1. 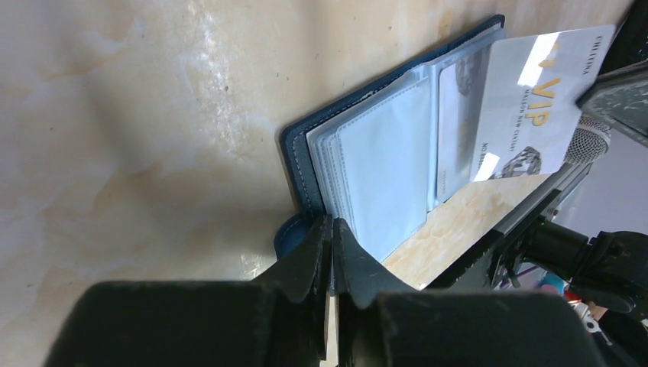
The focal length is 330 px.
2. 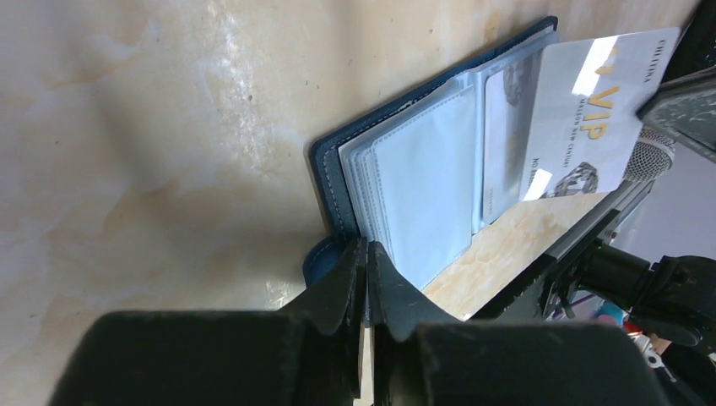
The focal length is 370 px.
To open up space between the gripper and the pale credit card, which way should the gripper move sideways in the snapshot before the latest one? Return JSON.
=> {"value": "left"}
